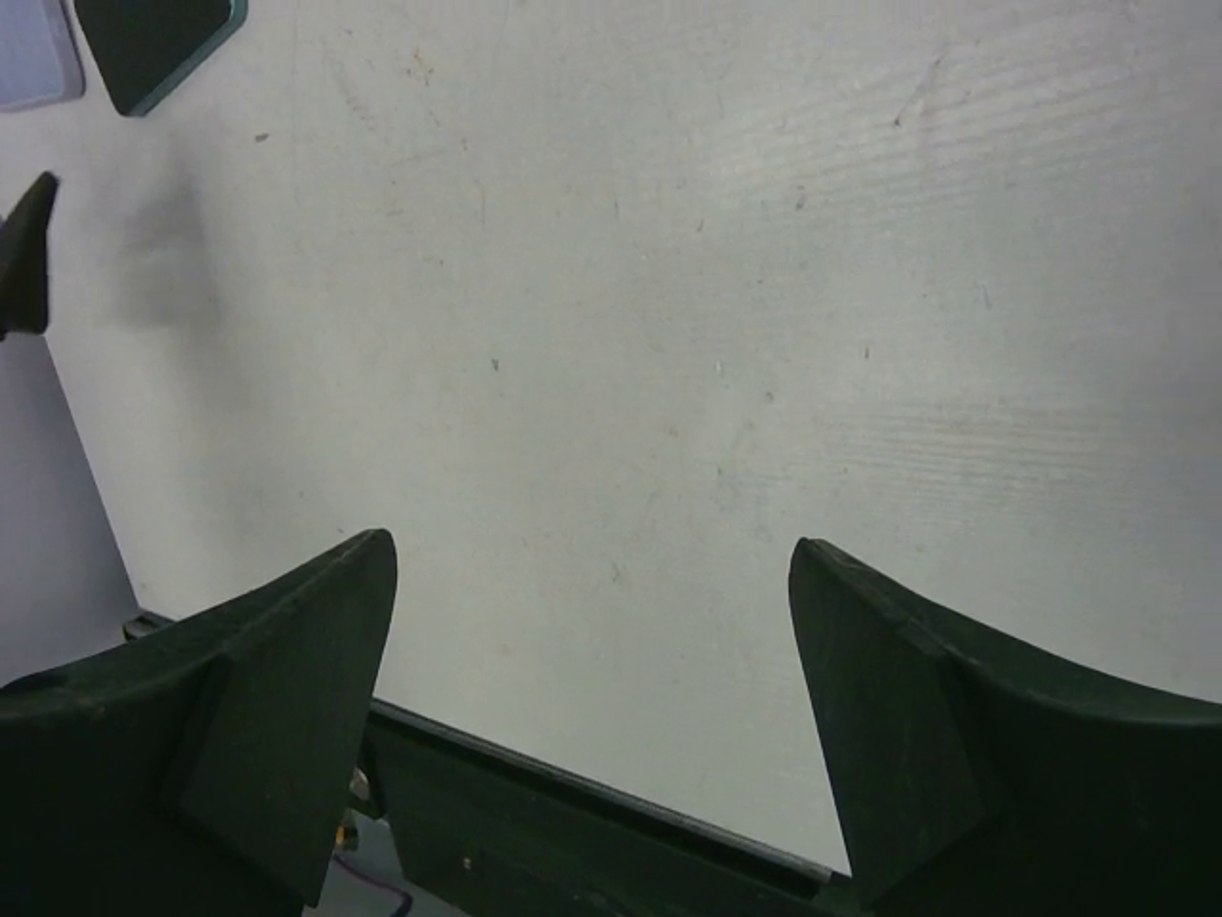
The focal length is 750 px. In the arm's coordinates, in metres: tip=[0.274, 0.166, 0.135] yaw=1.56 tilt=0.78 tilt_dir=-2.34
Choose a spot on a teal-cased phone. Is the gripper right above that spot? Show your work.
Teal-cased phone: at (163, 39)
Spot straight below the gripper: (831, 397)
Gap right in the image ≈ -0.371 m
Gap up in the image ≈ 0.135 m
Image right, in the arm's axes = (cos(yaw), sin(yaw)) = (cos(1.56), sin(1.56)) = (0.011, 1.000)
Image up, in the arm's axes = (-sin(yaw), cos(yaw)) = (-1.000, 0.011)
Move = gap right × image right + gap up × image up = -0.371 × (0.011, 1.000) + 0.135 × (-1.000, 0.011) = (-0.139, -0.370) m
Target = tip + move = (0.274, 0.166) + (-0.139, -0.370) = (0.135, -0.204) m
Length of the move = √((-0.139)² + (-0.370)²) = 0.395 m
Lined up (within 0.02 m)? 0.395 ≥ 0.02, so no
